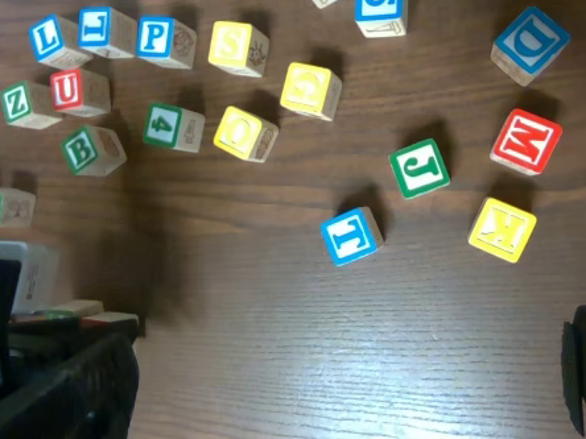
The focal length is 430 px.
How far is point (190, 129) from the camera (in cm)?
32.2
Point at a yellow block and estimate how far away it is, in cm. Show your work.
Pixel: (308, 78)
Edges: (300, 112), (311, 66)
Size in the image = √((311 − 300)² + (112 − 66)²) = 47 px
Real size ≈ 3.1 cm
Depth = focal length × real size ÷ size in the image = 430 × 3.1 ÷ 47 = 28.4 cm
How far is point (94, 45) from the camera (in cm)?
32.9
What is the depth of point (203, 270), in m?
0.339
